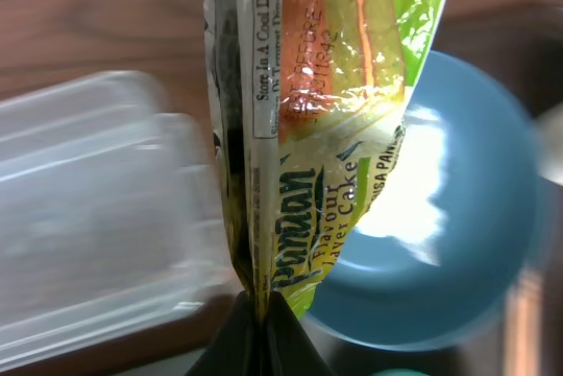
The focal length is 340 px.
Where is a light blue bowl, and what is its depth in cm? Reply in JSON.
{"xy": [401, 304], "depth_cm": 24.6}
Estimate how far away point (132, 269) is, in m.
0.271
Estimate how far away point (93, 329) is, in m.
0.268
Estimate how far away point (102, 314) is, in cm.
26.8
